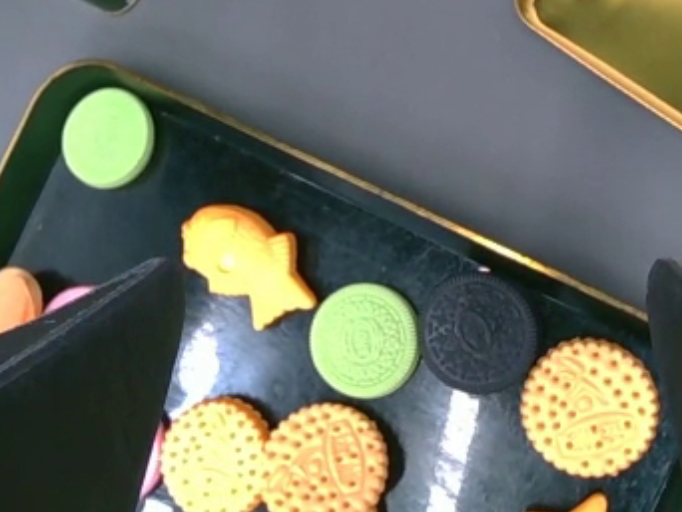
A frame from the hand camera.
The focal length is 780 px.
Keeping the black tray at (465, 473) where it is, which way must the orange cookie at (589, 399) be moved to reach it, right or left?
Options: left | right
left

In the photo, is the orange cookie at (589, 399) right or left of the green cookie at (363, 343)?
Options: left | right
right

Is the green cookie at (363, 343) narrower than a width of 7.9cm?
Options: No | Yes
Yes

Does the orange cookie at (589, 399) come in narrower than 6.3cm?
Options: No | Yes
Yes

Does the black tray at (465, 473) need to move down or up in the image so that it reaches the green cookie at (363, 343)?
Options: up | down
up

